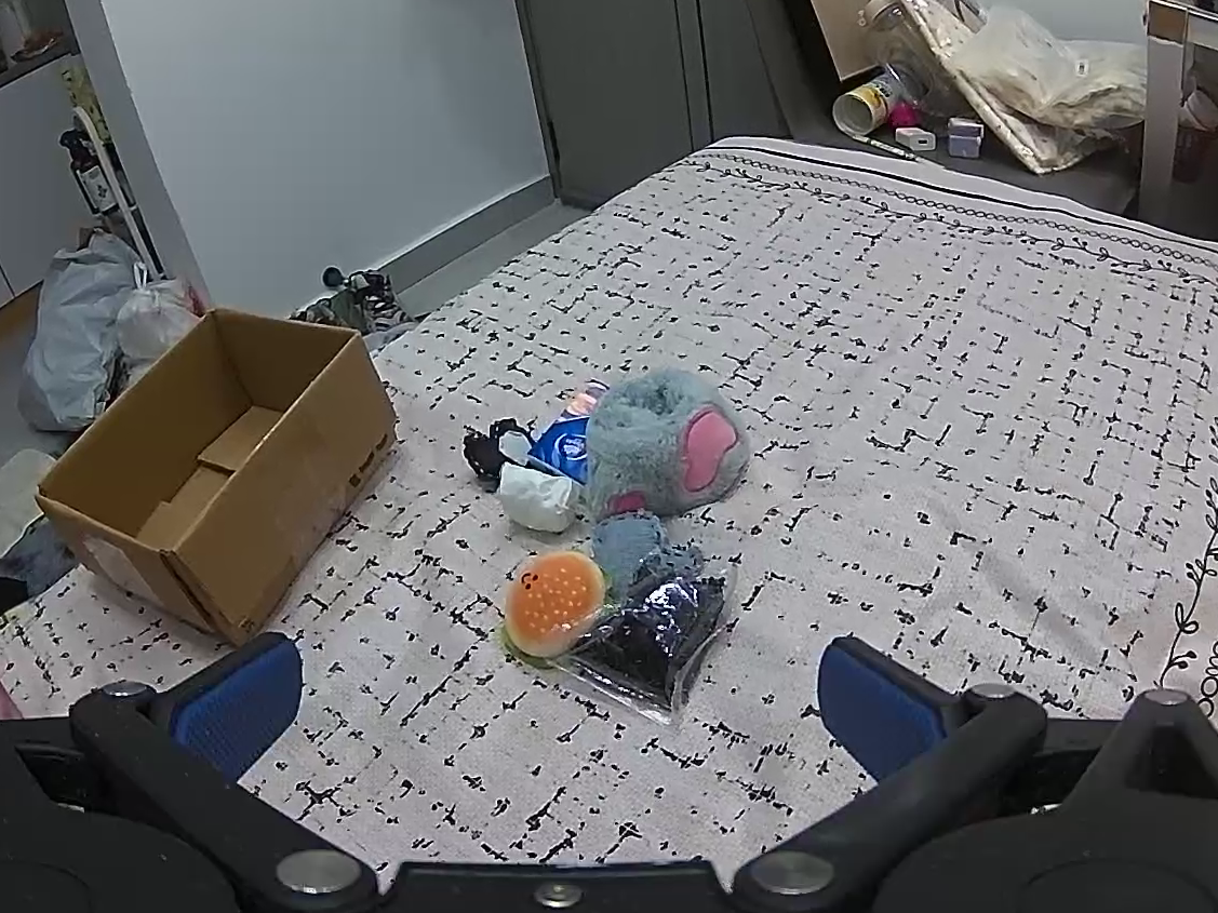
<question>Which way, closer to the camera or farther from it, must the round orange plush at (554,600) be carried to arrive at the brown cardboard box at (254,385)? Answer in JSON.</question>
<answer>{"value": "farther"}</answer>
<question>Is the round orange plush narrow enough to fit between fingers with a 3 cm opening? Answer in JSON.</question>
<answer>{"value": false}</answer>
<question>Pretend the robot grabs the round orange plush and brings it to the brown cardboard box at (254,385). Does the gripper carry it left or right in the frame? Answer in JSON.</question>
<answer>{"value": "left"}</answer>
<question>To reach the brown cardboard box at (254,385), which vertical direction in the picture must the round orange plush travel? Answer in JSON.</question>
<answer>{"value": "up"}</answer>
